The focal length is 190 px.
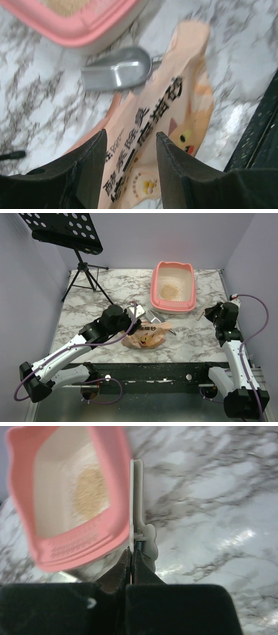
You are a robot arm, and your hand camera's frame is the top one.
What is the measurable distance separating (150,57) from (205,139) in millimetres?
184

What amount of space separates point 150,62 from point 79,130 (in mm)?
193

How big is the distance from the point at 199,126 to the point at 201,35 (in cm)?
11.8

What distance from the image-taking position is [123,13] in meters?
0.341

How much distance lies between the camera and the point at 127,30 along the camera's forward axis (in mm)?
433

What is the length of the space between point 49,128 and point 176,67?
0.295 metres

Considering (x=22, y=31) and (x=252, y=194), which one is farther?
(x=22, y=31)

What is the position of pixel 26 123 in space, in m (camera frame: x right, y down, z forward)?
(-0.234, 0.041, 0.397)

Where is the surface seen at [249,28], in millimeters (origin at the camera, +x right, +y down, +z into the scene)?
(230, -157, 406)

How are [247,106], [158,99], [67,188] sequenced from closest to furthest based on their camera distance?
[67,188] → [158,99] → [247,106]

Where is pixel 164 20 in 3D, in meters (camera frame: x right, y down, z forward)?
(0.057, -0.185, 0.431)

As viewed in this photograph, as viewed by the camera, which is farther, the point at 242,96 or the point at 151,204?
the point at 242,96

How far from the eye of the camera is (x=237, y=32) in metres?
0.406

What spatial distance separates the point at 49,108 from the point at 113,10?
231mm

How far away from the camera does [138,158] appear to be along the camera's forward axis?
226 millimetres

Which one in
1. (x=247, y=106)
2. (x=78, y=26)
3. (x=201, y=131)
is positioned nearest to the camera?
(x=201, y=131)

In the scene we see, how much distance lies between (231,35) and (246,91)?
12.4 cm

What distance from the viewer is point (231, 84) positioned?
0.378 metres

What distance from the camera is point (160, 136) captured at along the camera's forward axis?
5.15 inches

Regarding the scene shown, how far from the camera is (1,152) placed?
386 mm

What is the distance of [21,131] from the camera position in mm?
394

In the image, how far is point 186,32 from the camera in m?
0.243
